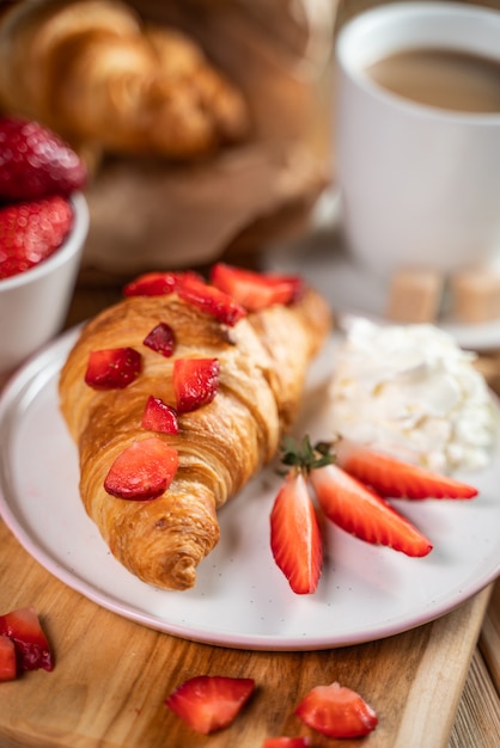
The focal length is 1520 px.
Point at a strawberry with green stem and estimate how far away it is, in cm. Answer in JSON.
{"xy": [335, 508], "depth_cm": 52.4}
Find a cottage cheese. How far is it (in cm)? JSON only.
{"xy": [413, 397], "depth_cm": 55.8}
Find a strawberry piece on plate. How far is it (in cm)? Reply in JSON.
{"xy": [397, 474], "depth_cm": 53.9}
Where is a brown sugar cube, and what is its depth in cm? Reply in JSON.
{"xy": [415, 295], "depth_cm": 64.8}
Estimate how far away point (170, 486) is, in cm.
49.0
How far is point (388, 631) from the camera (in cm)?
48.2
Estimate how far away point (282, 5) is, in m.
0.697
